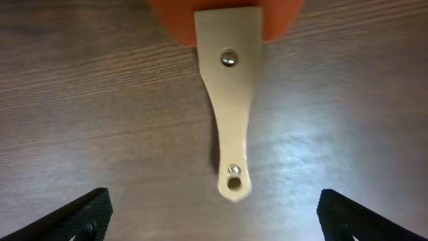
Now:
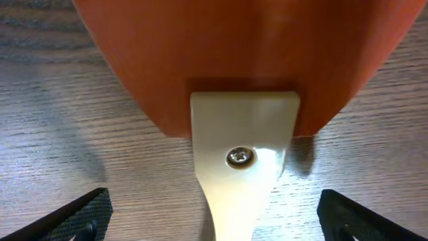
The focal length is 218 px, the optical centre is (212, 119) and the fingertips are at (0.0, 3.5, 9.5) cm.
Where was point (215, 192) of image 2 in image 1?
[215, 86]
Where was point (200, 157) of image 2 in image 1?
[202, 59]
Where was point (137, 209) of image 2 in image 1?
[162, 126]
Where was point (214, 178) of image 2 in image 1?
[213, 75]
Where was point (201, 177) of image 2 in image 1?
[204, 74]
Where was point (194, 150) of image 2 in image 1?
[199, 53]
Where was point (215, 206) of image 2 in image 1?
[217, 99]
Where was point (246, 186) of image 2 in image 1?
[235, 81]
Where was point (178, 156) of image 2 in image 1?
[190, 75]
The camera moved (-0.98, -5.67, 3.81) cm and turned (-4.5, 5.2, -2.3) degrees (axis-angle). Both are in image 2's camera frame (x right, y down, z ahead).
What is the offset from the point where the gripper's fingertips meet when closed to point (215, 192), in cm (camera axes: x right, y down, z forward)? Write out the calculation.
In image 1: (215, 86)
Lens distortion: small
With the camera's turn undone = (215, 86) rotated by (4.5, -5.2, 2.3) degrees = (197, 68)
Parallax in y = 68 - 192 = -124 px
Pixels from centre = 68 - 119 = -51 px
Depth = (focal length * move down - pixels from centre * move ahead) / parallax = (218 * (-5.67) - (-51) * 3.81) / (-124) = (-1236.06 - (-194.31)) / (-124) = -1041.75 / (-124) = 8.4 cm
Right of the camera = (x - centre x) * depth / focal length = (215 - 212) * 8.4 / 218 = 0.1 cm
Down from the camera = (y - centre y) * depth / focal length = (192 - 119) * 8.4 / 218 = 2.8 cm
Offset = (right, down, depth) - fingertips = (0.1, 2.8, 8.4) - (0.0, 3.5, 9.5) = (0.1, -0.7, -1.1) cm
Would closing now pinch that exact spot? maybe
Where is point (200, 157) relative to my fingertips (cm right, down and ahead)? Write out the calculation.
In image 1: (202, 59)
Lens distortion: small
With the camera's turn undone = (202, 59) rotated by (4.5, -5.2, 2.3) degrees = (184, 39)
Parallax in y = 39 - 157 = -118 px
Pixels from centre = 39 - 119 = -80 px
Depth = (focal length * move down - pixels from centre * move ahead) / parallax = (218 * (-5.67) - (-80) * 3.81) / (-118) = (-1236.06 - (-304.8)) / (-118) = -931.26 / (-118) = 7.9 cm
Right of the camera = (x - centre x) * depth / focal length = (200 - 212) * 7.9 / 218 = -0.4 cm
Down from the camera = (y - centre y) * depth / focal length = (157 - 119) * 7.9 / 218 = 1.4 cm
Offset = (right, down, depth) - fingertips = (-0.4, 1.4, 7.9) - (0.0, 3.5, 9.5) = (-0.4, -2.1, -1.6) cm
Would closing now pinch that exact spot? no
